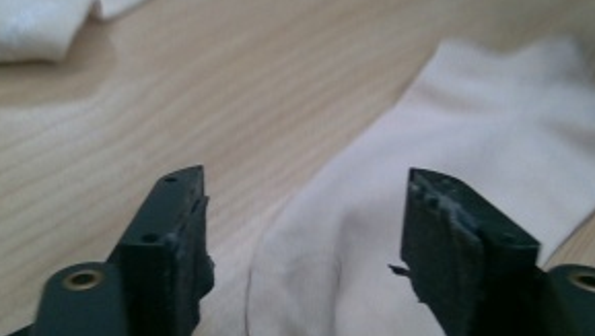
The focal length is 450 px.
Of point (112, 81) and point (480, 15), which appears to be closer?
point (112, 81)

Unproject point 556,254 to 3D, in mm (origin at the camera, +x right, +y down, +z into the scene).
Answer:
(87, 29, 155)

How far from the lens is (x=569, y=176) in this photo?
0.176 meters

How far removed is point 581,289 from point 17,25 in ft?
0.605

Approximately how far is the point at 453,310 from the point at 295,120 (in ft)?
0.351

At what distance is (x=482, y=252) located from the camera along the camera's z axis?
0.074 m

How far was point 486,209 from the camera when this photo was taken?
83 millimetres

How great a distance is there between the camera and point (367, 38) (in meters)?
0.217

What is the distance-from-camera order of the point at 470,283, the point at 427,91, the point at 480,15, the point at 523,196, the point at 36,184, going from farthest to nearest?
the point at 480,15 > the point at 427,91 > the point at 523,196 > the point at 36,184 > the point at 470,283

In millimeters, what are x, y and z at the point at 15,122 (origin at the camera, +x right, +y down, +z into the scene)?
(-100, -16, 151)

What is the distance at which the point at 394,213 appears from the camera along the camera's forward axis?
0.151 meters

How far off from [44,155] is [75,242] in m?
0.037

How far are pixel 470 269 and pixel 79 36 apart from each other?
0.586 feet

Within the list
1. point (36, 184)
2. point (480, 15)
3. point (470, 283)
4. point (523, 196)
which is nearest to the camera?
point (470, 283)

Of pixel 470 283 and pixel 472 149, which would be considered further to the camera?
pixel 472 149

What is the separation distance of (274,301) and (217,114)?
0.077 metres

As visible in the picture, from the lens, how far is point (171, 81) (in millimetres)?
177

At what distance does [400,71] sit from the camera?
20.5cm

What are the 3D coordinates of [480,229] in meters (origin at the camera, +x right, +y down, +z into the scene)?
(0.030, 0.010, 0.076)

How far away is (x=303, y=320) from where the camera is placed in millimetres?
124

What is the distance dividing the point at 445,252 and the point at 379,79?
0.126 metres

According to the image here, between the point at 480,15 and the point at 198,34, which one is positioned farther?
the point at 480,15

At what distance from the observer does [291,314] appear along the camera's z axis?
0.125 metres
